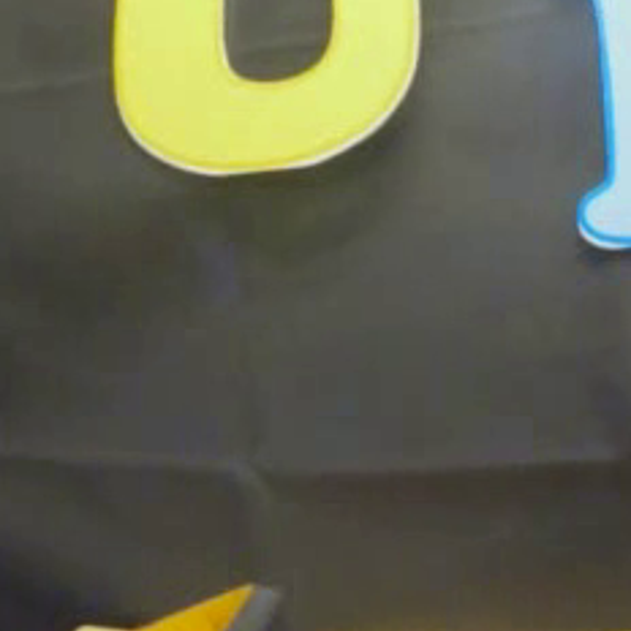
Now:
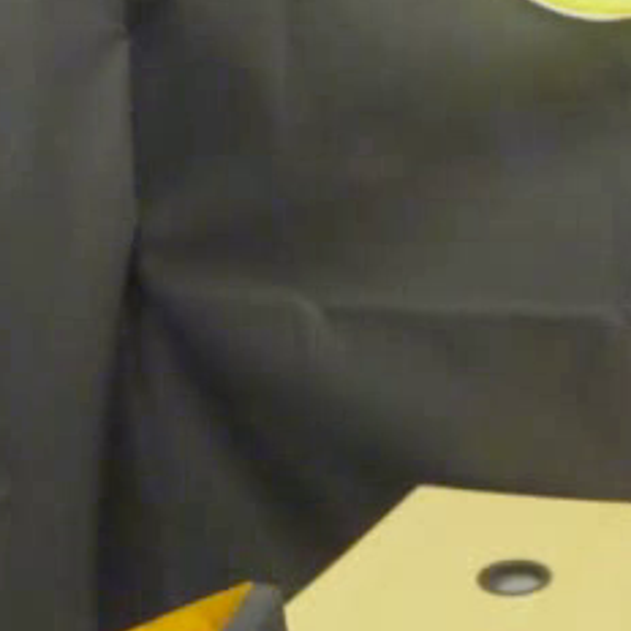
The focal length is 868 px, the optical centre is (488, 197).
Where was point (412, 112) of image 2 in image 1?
[36, 261]
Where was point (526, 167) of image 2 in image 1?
[142, 320]
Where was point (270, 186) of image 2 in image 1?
out of view
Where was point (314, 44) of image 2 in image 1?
out of view
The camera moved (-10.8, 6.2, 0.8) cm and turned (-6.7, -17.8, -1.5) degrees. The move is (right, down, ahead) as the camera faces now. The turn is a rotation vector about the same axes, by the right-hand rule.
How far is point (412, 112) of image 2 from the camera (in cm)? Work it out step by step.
Same point in image 1: (36, 261)
Lens distortion: too large to triangulate
Estimated depth ≈ 85.5 cm
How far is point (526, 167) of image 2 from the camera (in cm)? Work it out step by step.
Same point in image 1: (142, 320)
Lens distortion: too large to triangulate
Estimated depth ≈ 79.8 cm
